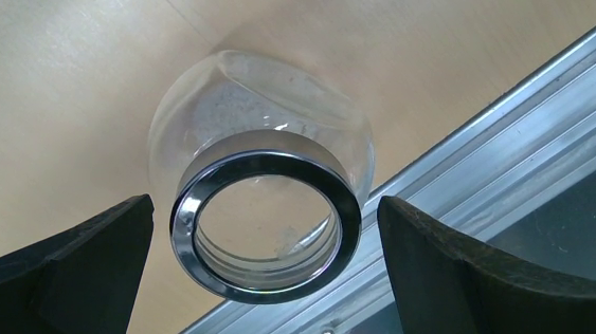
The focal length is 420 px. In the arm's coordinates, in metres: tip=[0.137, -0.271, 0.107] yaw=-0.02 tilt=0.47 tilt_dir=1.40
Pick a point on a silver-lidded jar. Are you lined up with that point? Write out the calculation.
Silver-lidded jar: pixel (263, 158)
Going straight down, the gripper lands at: (258, 117)
Offset right in the picture: about 0.000 m
Offset up in the picture: about 0.023 m (measured in the arm's xy plane; from this camera angle, the point appears below the landing spot)
Picture right, in the arm's axes = (cos(yaw), sin(yaw)) = (cos(-0.02), sin(-0.02)) = (1.000, -0.020)
Picture up, in the arm's axes = (-sin(yaw), cos(yaw)) = (0.020, 1.000)
Move = offset right * picture right + offset up * picture up = 0.000 * (1.000, -0.020) + 0.023 * (0.020, 1.000) = (0.000, 0.023) m
Goal = tip + move = (0.137, -0.271) + (0.000, 0.023) = (0.137, -0.248) m
Distance to move = sqrt(0.000^2 + 0.023^2) = 0.023 m
Lined up (within 0.02 m)? 0.023 >= 0.02, so no
